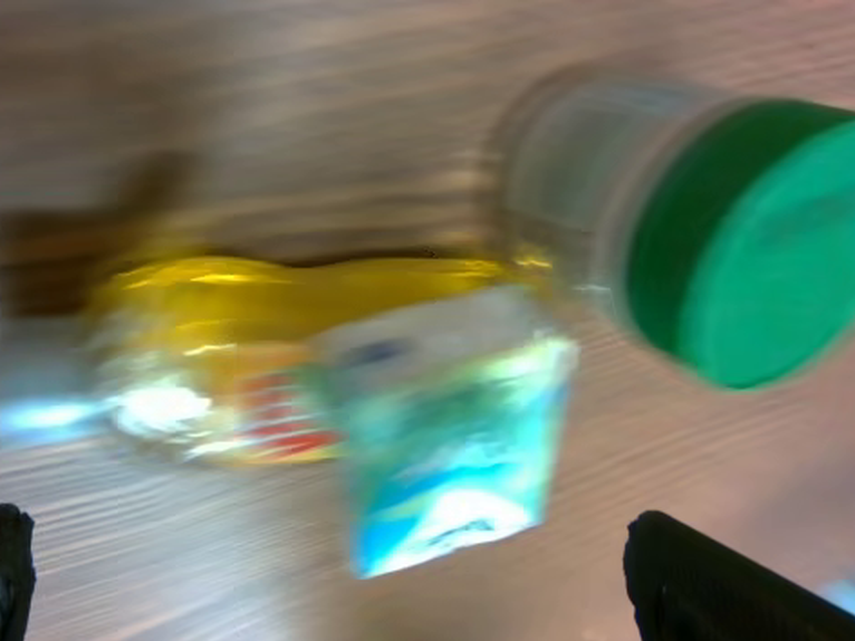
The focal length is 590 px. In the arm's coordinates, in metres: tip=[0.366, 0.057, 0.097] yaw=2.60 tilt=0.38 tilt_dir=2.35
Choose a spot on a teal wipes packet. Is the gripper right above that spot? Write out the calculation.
Teal wipes packet: pixel (448, 368)
Spot straight below the gripper: (257, 352)
Error right in the image: about 0.039 m
Error up in the image: about 0.001 m
Image right, in the arm's axes = (cos(yaw), sin(yaw)) = (cos(2.60), sin(2.60)) = (-0.857, 0.516)
Image up, in the arm's axes = (-sin(yaw), cos(yaw)) = (-0.516, -0.857)
Move = error right * image right + error up * image up = 0.039 * (-0.857, 0.516) + 0.001 * (-0.516, -0.857) = (-0.034, 0.019) m
New position = tip + move = (0.366, 0.057) + (-0.034, 0.019) = (0.332, 0.076) m
Length of the move = sqrt((-0.034)^2 + 0.019^2) = 0.039 m
Lined up (within 0.02 m)? 0.039 >= 0.02, so no
